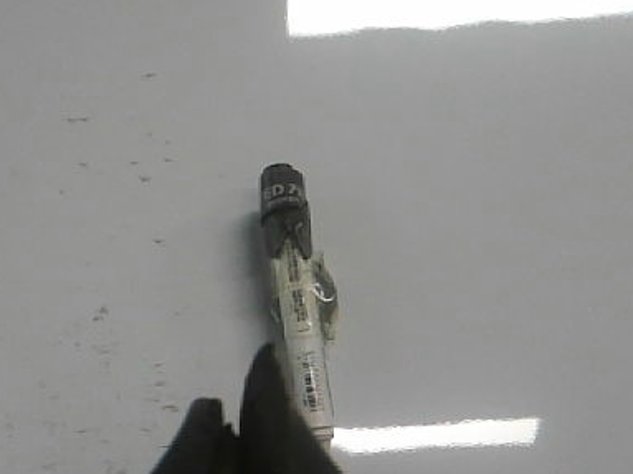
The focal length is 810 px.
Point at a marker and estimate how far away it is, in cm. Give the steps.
Position in the image: (301, 283)
Endpoints: (274, 308), (337, 299)
Span in pixels = √((337 − 274)² + (308 − 299)²) = 64 px
True span ≈ 2.8 cm
Depth = focal length × true span / span in pixels = 810 × 2.8 / 64 = 35.4 cm
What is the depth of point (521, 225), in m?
0.371
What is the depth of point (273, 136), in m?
0.377
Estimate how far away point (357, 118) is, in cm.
38.1
